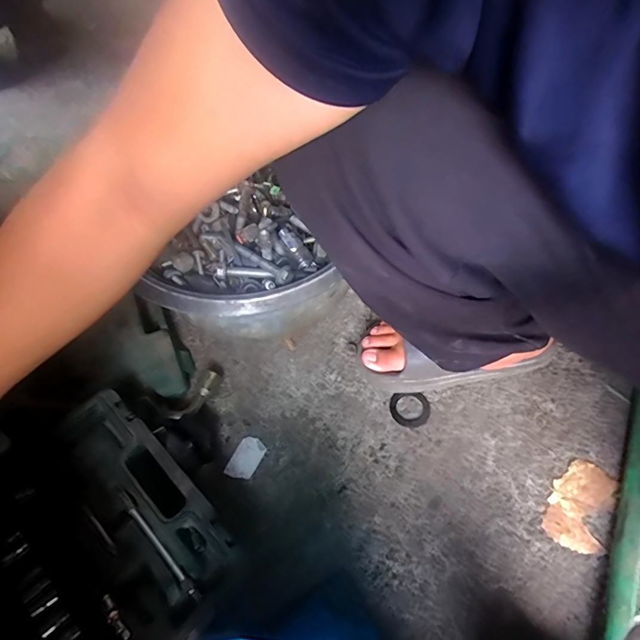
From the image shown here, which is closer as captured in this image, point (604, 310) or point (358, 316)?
point (604, 310)

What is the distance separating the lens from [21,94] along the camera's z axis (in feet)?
3.718

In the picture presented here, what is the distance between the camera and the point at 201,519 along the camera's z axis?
44.1 centimetres

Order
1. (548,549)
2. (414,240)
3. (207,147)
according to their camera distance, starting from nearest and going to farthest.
(207,147) → (414,240) → (548,549)

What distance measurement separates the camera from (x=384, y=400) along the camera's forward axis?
0.592 meters

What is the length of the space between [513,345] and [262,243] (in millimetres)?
296

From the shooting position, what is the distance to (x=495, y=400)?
23.27 inches

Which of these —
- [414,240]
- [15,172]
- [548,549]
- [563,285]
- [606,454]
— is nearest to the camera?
[414,240]

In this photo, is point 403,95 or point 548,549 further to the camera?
point 548,549

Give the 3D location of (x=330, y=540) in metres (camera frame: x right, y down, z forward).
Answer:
(0.012, 0.256, 0.504)

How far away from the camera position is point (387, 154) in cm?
23.5

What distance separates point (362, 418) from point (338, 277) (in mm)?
202

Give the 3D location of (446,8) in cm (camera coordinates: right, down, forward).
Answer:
(4.5, -11.1, 15.4)

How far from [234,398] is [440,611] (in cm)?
34.9

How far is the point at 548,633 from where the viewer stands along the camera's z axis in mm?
454

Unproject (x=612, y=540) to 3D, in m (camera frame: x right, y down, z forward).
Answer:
(0.334, 0.252, 0.494)

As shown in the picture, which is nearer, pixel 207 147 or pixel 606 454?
pixel 207 147

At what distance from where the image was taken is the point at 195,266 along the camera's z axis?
0.545 metres

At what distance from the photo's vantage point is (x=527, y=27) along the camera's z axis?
16.2 cm

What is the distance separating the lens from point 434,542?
1.638 feet

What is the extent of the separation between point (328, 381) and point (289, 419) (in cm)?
7.7

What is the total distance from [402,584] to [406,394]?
0.737ft

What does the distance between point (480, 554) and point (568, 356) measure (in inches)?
12.03
